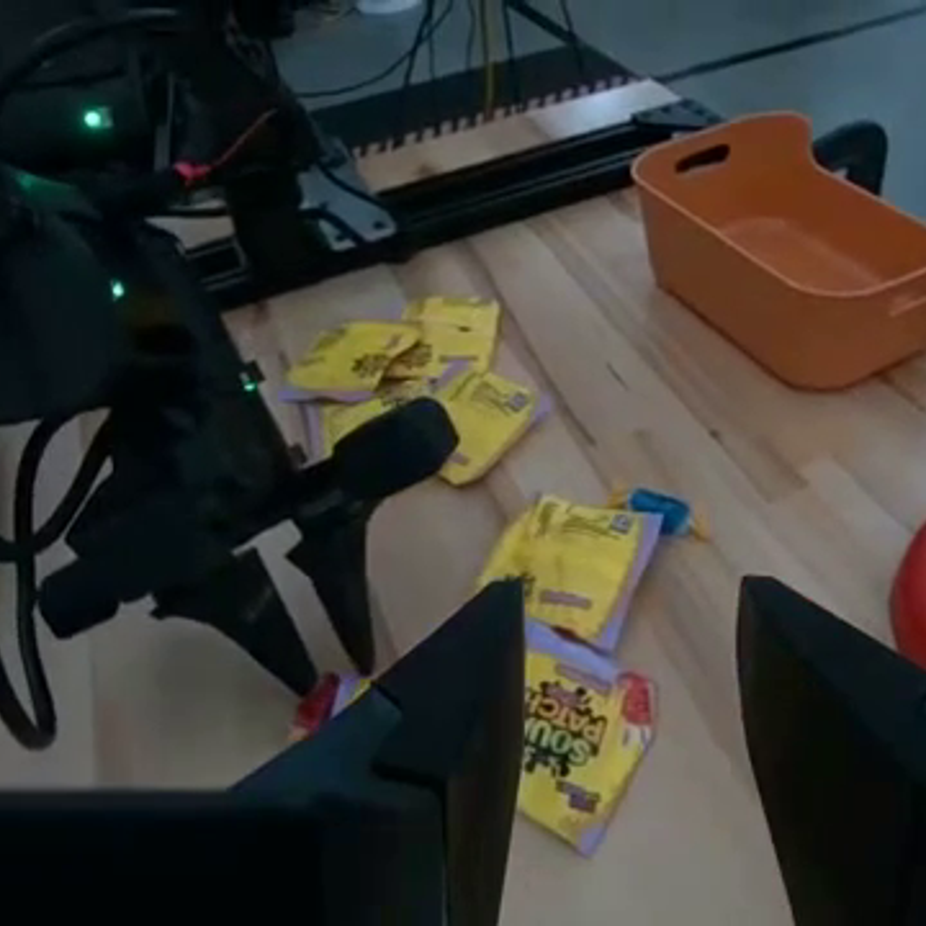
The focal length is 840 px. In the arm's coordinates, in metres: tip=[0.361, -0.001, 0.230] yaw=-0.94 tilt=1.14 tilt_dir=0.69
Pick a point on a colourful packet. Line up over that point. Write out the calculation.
Colourful packet: at (590, 703)
Going straight down, the gripper lands: below the image
Offset right in the image ≈ -0.015 m
Offset up in the image ≈ 0.113 m
Image right, in the arm's axes = (cos(yaw), sin(yaw)) = (cos(-0.94), sin(-0.94)) = (0.590, -0.808)
Image up, in the arm's axes = (-sin(yaw), cos(yaw)) = (0.808, 0.590)
Move = offset right × image right + offset up × image up = -0.015 × (0.590, -0.808) + 0.113 × (0.808, 0.590) = (0.082, 0.079) m
Goal = tip + move = (0.361, -0.001) + (0.082, 0.079) = (0.443, 0.078) m
Length of the move = √(0.082² + 0.079²) = 0.114 m
Lined up before the move (within 0.02 m)? 0.114 ≥ 0.02, so no
